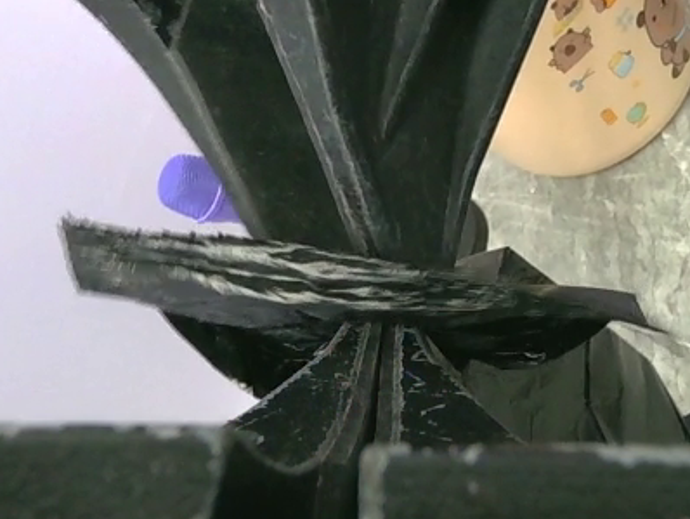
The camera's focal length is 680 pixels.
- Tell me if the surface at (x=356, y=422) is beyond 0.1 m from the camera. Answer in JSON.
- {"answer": false}
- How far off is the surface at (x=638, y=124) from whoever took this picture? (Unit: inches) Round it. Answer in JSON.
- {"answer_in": 20}
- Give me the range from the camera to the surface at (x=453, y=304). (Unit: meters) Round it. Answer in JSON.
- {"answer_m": 0.13}
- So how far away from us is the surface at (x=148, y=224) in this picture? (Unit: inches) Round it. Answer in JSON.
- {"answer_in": 27}
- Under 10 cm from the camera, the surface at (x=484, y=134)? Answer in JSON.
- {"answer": false}
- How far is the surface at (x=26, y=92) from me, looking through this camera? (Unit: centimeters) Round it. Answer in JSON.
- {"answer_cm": 63}
